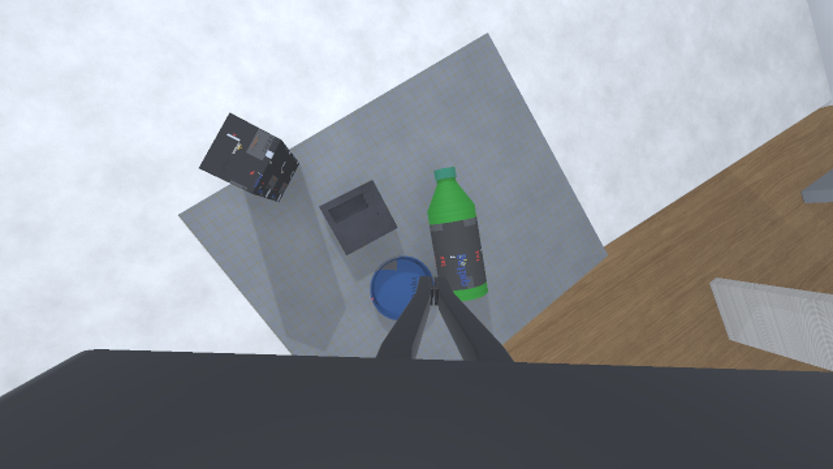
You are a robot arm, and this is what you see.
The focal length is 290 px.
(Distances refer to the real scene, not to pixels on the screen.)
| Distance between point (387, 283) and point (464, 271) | 0.11 metres |
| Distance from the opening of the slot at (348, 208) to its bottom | 0.01 metres |
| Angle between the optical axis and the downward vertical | 14° |
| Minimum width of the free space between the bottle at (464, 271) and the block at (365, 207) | 0.04 metres |
